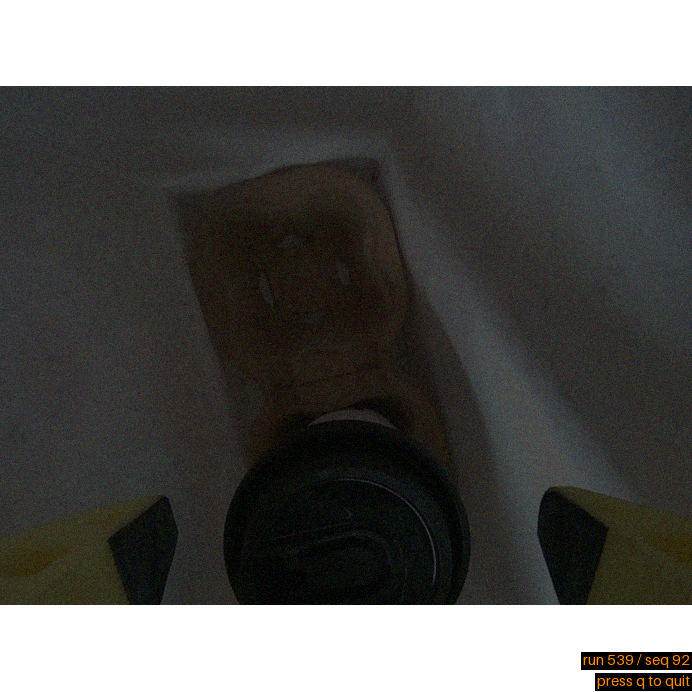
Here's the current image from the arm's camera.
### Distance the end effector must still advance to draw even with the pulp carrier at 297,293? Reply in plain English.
It's 17.0 cm.

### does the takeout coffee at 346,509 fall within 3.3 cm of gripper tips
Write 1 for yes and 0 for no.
0

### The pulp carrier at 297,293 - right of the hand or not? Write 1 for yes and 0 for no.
0

